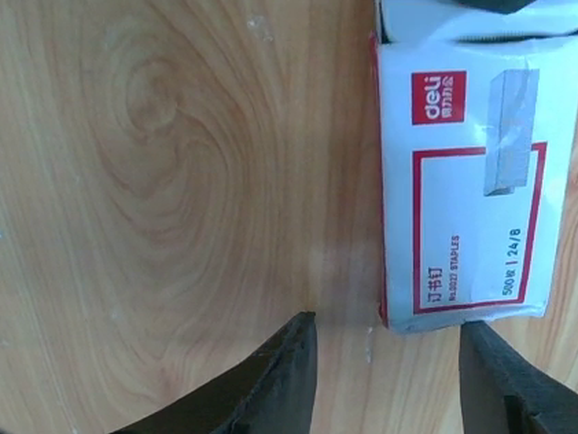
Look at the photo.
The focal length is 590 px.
Camera distance of the small red-and-white cardboard carton at (478, 195)? Measure in millimeters. Just the number. 117
How far does the camera sit from point (184, 160)? Measure in millimeters. Just the number. 129
How much more depth does point (326, 3) have than point (574, 408)? Measure in millimeters. Just the number. 31
What is the true 3D distance from point (184, 160) to the small red-and-white cardboard carton at (478, 195)? Measure in millimeters. Just the number. 61
